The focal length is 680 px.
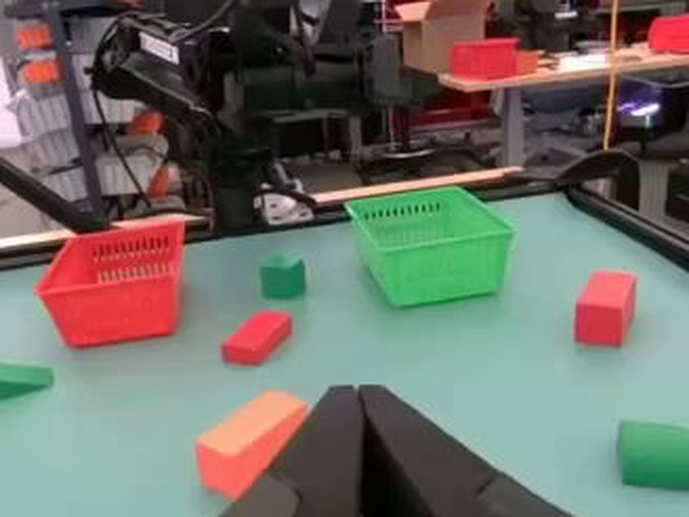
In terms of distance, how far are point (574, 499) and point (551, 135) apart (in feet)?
11.653

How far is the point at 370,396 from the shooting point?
10.2 centimetres

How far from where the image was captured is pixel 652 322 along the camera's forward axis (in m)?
0.486

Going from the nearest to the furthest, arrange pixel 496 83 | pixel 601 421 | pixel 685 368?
pixel 601 421
pixel 685 368
pixel 496 83

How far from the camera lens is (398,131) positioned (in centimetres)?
385.7

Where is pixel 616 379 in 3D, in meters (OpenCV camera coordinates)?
(0.163, 0.073, 0.421)

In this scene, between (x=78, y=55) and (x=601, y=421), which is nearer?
(x=601, y=421)

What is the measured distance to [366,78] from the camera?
0.619 metres

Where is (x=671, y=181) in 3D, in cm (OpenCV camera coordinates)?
(138.7, -32.3, 304.8)

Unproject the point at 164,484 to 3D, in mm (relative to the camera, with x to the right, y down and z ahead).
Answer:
(-98, 122, 357)

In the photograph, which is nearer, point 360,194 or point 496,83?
point 360,194

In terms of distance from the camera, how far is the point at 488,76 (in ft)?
7.707

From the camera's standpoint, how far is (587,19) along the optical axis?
9.880 feet

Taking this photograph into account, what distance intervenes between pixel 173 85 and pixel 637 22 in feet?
9.873

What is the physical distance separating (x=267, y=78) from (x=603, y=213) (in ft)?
1.135

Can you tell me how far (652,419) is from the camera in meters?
0.382

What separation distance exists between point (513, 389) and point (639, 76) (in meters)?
2.229

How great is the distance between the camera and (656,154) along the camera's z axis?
3.653 meters

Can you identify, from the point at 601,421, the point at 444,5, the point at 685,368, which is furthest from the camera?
the point at 444,5

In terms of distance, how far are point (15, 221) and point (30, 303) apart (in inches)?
121.63

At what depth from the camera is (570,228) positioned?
67.7cm

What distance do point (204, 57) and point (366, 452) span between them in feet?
2.036

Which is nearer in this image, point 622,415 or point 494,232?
point 622,415
